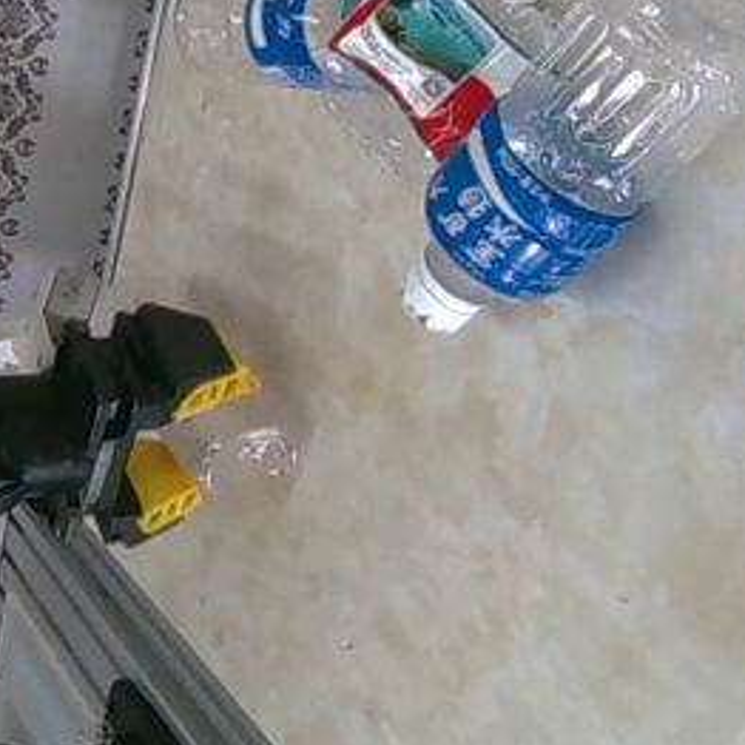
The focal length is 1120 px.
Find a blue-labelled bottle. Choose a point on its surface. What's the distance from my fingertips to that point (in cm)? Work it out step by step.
Where the fingertips would meet: at (249, 639), depth ≈ 9.3 cm
Blue-labelled bottle: at (661, 49), depth ≈ 34.9 cm
Ahead = object depth − fingertip depth = 34.9 − 9.3 = 25.6 cm
Right of the fingertips ≈ 13.0 cm
Down from the fingertips ≈ -8.8 cm
Straight-line distance = √(ahead² + right² + down²) = √(25.6² + 13.0² + (-8.8)²) = 30.0 cm
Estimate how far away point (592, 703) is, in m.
0.401
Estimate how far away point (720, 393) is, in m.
0.371
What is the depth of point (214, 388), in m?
0.524
